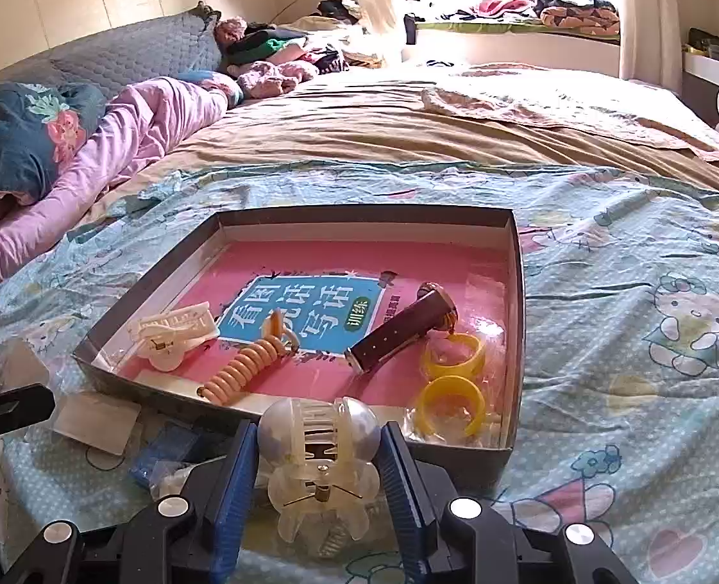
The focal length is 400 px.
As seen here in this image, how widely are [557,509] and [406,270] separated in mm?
217

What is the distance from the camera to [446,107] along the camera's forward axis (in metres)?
0.735

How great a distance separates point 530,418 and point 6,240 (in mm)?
761

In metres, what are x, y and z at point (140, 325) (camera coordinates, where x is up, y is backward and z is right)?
(-0.024, -0.273, -0.171)

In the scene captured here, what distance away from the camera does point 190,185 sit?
619 millimetres

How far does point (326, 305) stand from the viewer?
11.65 inches

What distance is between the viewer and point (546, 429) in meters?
0.191

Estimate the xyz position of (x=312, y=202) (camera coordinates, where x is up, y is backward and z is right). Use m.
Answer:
(0.112, -0.477, -0.057)

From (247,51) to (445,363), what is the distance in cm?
221.8

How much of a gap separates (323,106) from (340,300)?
0.898 meters

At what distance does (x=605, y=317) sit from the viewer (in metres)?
0.243

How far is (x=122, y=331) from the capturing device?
291 millimetres

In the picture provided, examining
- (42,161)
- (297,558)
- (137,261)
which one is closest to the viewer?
(297,558)

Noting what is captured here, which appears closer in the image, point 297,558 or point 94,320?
point 297,558

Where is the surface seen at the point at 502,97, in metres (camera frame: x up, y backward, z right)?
(0.467, -0.812, 0.346)

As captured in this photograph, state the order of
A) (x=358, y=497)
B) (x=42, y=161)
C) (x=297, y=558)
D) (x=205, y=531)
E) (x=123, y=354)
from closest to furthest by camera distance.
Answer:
(x=205, y=531), (x=358, y=497), (x=297, y=558), (x=123, y=354), (x=42, y=161)

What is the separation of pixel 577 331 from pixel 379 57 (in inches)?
94.58

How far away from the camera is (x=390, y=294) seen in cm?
29.4

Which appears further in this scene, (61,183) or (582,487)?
(61,183)

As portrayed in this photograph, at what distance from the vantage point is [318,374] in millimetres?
242

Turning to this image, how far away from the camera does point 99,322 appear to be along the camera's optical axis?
0.890ft

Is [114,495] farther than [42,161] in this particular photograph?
No

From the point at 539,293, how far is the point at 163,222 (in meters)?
0.508
